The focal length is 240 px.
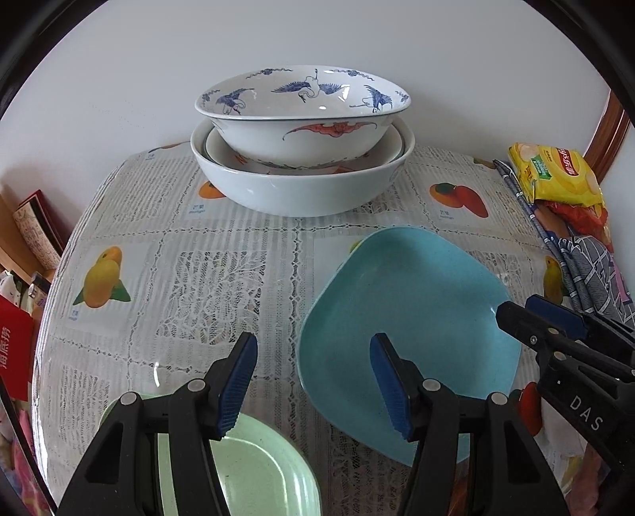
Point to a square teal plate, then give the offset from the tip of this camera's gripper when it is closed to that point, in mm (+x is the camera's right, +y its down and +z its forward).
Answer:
[413,318], offset (70, -6, 29)

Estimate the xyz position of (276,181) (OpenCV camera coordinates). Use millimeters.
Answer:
(-22, -56, 135)

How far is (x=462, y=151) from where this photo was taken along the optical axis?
0.31 m

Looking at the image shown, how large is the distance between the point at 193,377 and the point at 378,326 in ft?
0.42

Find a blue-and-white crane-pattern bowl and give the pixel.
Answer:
[302,115]

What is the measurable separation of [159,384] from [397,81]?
40.9 centimetres

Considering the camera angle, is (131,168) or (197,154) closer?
(197,154)

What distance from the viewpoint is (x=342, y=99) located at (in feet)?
0.71

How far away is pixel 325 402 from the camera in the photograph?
0.12 metres

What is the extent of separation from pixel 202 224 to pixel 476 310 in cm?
24.1

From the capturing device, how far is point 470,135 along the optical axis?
11.18 inches

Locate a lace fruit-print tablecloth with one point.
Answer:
(206, 286)

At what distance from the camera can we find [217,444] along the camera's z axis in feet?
0.36

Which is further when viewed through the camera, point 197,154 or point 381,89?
point 381,89

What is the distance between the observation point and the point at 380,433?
0.12 meters

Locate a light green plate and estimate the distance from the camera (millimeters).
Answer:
(254, 468), 104 millimeters

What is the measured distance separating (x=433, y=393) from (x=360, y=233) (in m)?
0.15

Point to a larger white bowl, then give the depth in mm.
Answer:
(302, 187), 141 mm

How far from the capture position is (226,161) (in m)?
0.16

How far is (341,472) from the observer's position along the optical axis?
11.3 centimetres

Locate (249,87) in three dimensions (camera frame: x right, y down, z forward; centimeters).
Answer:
(-6.8, -20.2, 19.6)

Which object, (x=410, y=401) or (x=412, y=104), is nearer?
(x=410, y=401)
